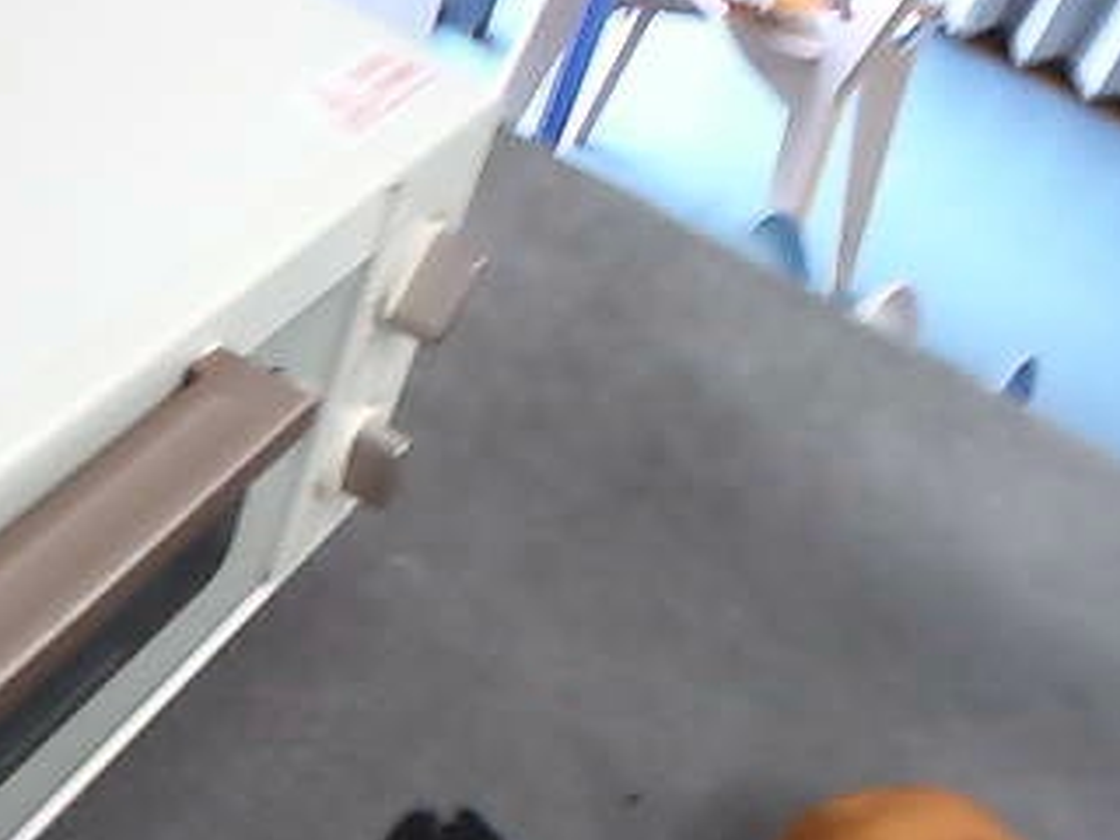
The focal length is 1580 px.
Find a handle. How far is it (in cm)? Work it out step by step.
Location: (57, 561)
Opposite edges: (17, 517), (99, 622)
Apparent span = √((99 - 17)² + (622 - 517)²) = 133 px
Actual span ≈ 2.7 cm
Depth = focal length × actual span / apparent span = 1580 × 2.7 / 133 = 32.1 cm
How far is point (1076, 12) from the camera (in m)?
3.055
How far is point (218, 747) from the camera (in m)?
0.521
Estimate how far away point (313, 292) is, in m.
0.401
